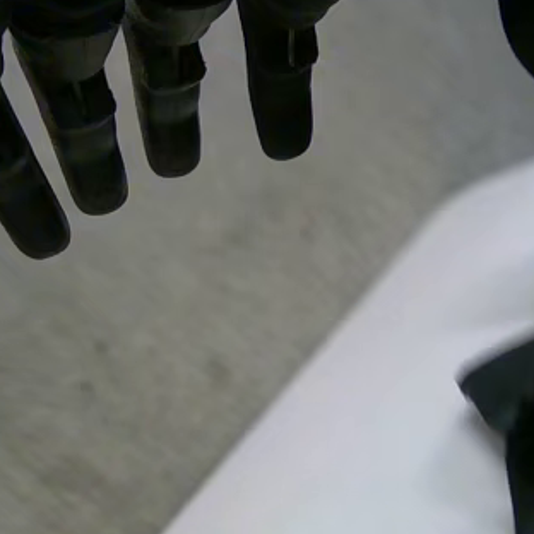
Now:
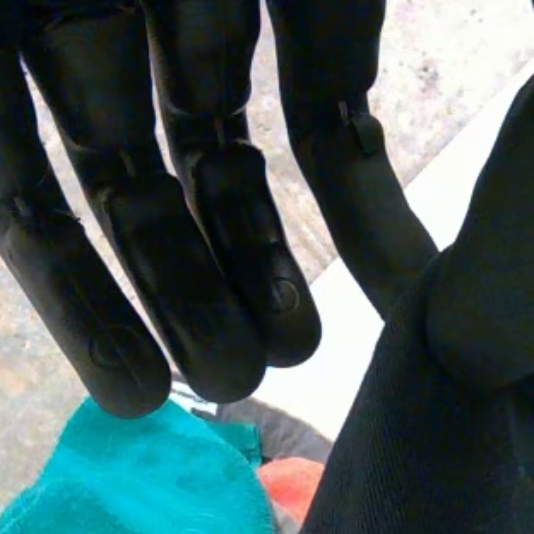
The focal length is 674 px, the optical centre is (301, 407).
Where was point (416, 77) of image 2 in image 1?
[204, 374]
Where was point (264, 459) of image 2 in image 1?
out of view
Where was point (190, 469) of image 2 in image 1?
out of view
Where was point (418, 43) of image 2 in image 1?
[203, 342]
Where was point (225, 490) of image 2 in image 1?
out of view
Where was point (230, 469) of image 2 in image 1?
out of view
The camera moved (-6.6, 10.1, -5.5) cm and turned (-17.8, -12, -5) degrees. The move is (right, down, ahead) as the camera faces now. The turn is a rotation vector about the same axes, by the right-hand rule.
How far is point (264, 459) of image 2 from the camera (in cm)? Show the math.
Same point in image 1: out of view, so can't triangulate
Estimated depth ≈ 49.3 cm
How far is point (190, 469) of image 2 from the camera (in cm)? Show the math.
Same point in image 1: out of view, so can't triangulate
Estimated depth ≈ 39.2 cm
